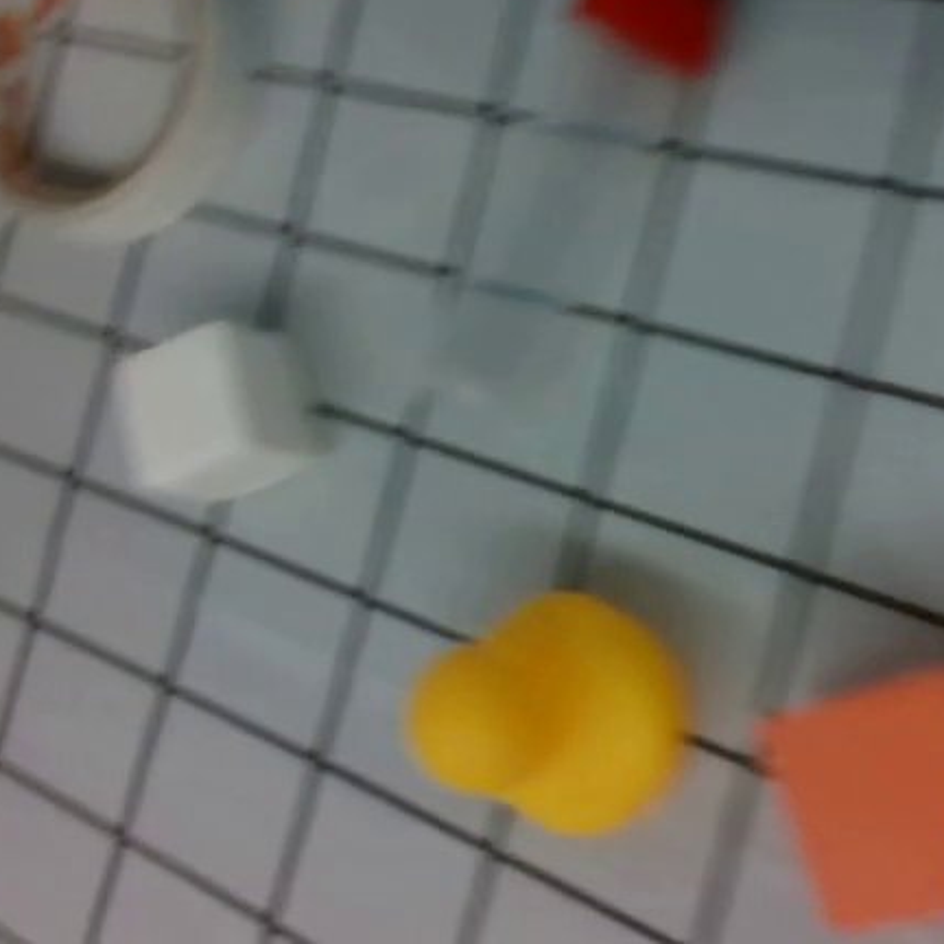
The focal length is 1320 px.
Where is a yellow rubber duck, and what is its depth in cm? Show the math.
Location: (556, 715)
Edges: (441, 657), (678, 759)
Size in the image = sqrt((678 - 441)^2 + (759 - 657)^2) = 258 px
Actual size ≈ 5.3 cm
Depth = focal length * actual size / size in the image = 1320 * 5.3 / 258 = 27.1 cm
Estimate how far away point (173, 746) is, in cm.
35.0
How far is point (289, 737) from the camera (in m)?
0.335
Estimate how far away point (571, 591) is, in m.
0.305
